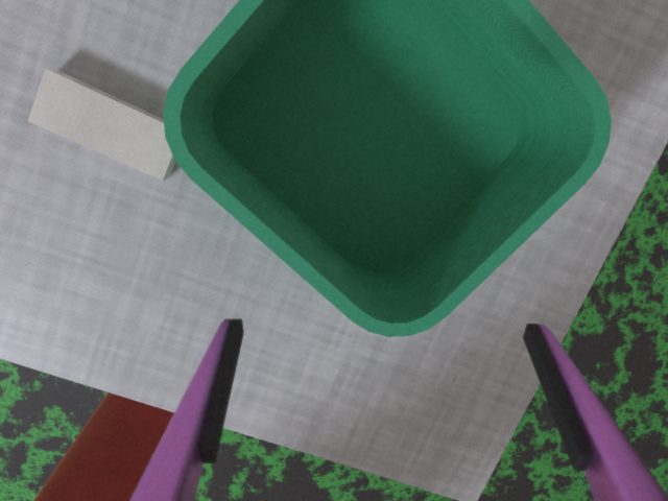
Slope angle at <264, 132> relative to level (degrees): 0°
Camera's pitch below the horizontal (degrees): 75°
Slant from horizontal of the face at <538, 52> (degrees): 90°
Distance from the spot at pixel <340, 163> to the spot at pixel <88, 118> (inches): 4.3 inches
